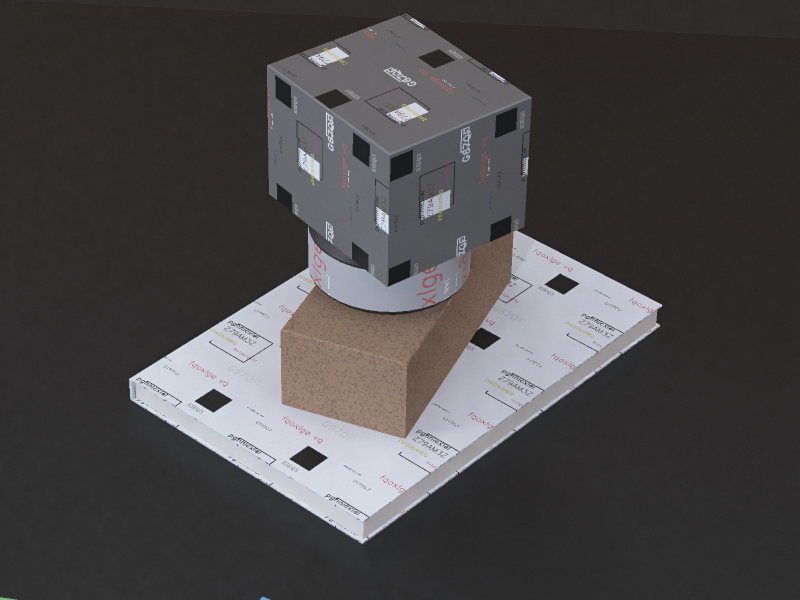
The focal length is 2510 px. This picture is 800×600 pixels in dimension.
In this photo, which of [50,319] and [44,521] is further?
[50,319]

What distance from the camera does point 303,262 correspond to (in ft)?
4.72

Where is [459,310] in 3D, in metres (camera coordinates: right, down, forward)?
(0.031, 0.006, 1.323)

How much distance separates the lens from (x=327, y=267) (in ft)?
4.22

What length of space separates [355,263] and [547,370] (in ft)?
0.43

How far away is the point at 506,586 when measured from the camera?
4.020ft

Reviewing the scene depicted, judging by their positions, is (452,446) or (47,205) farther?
(47,205)

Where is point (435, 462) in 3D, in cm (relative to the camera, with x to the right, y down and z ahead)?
(1.8, 8.3, 127.6)

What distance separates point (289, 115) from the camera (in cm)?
126.9

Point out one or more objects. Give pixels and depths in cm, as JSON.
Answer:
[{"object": "box", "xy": [398, 147], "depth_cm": 120.9}]

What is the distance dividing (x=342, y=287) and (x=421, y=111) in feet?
0.35

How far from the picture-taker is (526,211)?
1.49 meters

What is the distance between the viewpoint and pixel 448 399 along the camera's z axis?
1.32 m

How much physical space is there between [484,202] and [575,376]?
5.21 inches

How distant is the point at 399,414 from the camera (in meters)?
1.28

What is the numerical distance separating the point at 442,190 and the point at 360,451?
0.14 meters

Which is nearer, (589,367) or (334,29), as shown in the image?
(589,367)

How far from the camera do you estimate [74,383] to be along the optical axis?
4.418 feet
